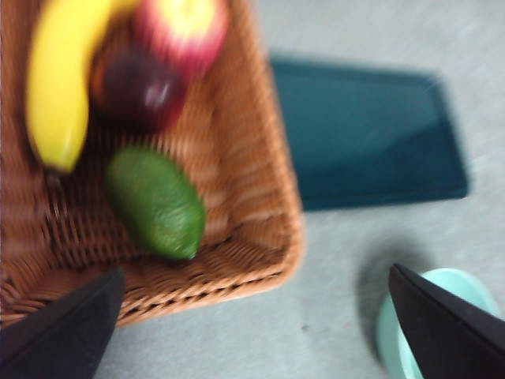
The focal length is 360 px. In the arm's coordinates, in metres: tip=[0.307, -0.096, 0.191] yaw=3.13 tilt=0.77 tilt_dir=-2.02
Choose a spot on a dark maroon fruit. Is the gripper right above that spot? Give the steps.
Dark maroon fruit: at (138, 88)
Going straight down, the gripper lands at: (193, 291)
Error right in the image ≈ -0.044 m
Error up in the image ≈ 0.127 m
Image right, in the arm's axes = (cos(yaw), sin(yaw)) = (cos(3.13), sin(3.13)) = (-1.000, 0.012)
Image up, in the arm's axes = (-sin(yaw), cos(yaw)) = (-0.012, -1.000)
Move = error right × image right + error up × image up = -0.044 × (-1.000, 0.012) + 0.127 × (-0.012, -1.000) = (0.042, -0.128) m
New position = tip + move = (0.307, -0.096) + (0.042, -0.128) = (0.349, -0.224) m
Distance to move = √(0.042² + (-0.128)²) = 0.135 m
Lined up (within 0.02 m)? 0.135 ≥ 0.02, so no
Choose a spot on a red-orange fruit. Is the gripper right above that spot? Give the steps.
Red-orange fruit: at (185, 27)
Going straight down, the gripper lands at: (193, 291)
Error right in the image ≈ -0.018 m
Error up in the image ≈ 0.181 m
Image right, in the arm's axes = (cos(yaw), sin(yaw)) = (cos(3.13), sin(3.13)) = (-1.000, 0.012)
Image up, in the arm's axes = (-sin(yaw), cos(yaw)) = (-0.012, -1.000)
Move = error right × image right + error up × image up = -0.018 × (-1.000, 0.012) + 0.181 × (-0.012, -1.000) = (0.016, -0.181) m
New position = tip + move = (0.307, -0.096) + (0.016, -0.181) = (0.323, -0.277) m
Distance to move = √(0.016² + (-0.181)²) = 0.182 m
Lined up (within 0.02 m)? 0.182 ≥ 0.02, so no
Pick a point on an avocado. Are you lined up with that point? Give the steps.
Avocado: at (155, 202)
Going straight down, the gripper lands at: (193, 291)
Error right in the image ≈ -0.026 m
Error up in the image ≈ 0.055 m
Image right, in the arm's axes = (cos(yaw), sin(yaw)) = (cos(3.13), sin(3.13)) = (-1.000, 0.012)
Image up, in the arm's axes = (-sin(yaw), cos(yaw)) = (-0.012, -1.000)
Move = error right × image right + error up × image up = -0.026 × (-1.000, 0.012) + 0.055 × (-0.012, -1.000) = (0.025, -0.055) m
New position = tip + move = (0.307, -0.096) + (0.025, -0.055) = (0.332, -0.151) m
Distance to move = √(0.025² + (-0.055)²) = 0.060 m
Lined up (within 0.02 m)? 0.060 ≥ 0.02, so no
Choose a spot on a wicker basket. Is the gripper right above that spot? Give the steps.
Wicker basket: at (272, 169)
Going straight down, the gripper lands at: (193, 291)
Error right in the image ≈ 0.055 m
Error up in the image ≈ 0.089 m
Image right, in the arm's axes = (cos(yaw), sin(yaw)) = (cos(3.13), sin(3.13)) = (-1.000, 0.012)
Image up, in the arm's axes = (-sin(yaw), cos(yaw)) = (-0.012, -1.000)
Move = error right × image right + error up × image up = 0.055 × (-1.000, 0.012) + 0.089 × (-0.012, -1.000) = (-0.056, -0.088) m
New position = tip + move = (0.307, -0.096) + (-0.056, -0.088) = (0.251, -0.184) m
Distance to move = √((-0.056)² + (-0.088)²) = 0.104 m
Lined up (within 0.02 m)? 0.104 ≥ 0.02, so no
